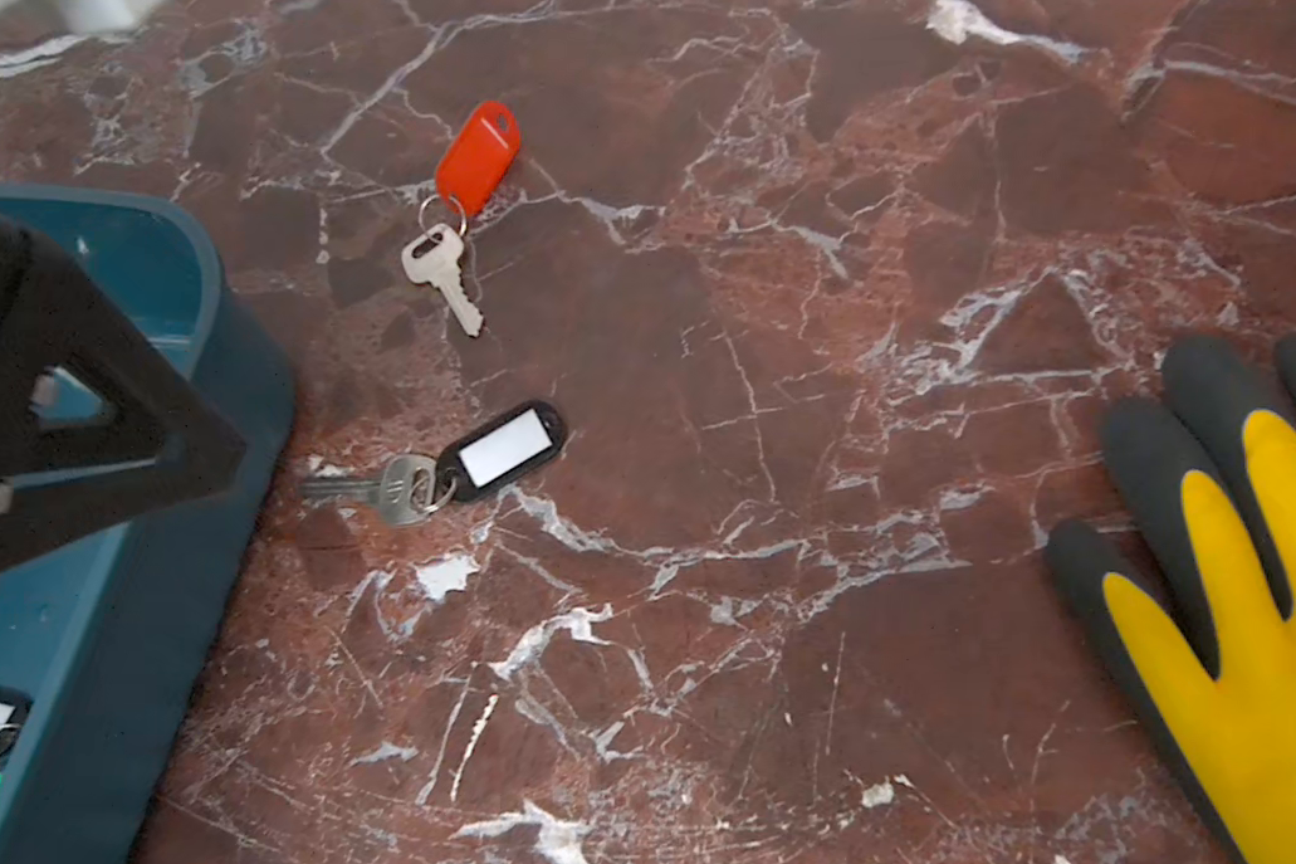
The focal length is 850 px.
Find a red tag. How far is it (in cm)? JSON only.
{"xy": [484, 149], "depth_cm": 34.4}
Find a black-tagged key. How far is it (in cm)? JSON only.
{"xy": [517, 443], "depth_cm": 30.2}
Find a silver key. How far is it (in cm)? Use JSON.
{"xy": [434, 259], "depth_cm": 33.9}
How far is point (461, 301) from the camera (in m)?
0.330
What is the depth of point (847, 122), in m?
0.343
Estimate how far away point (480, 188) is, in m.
0.345
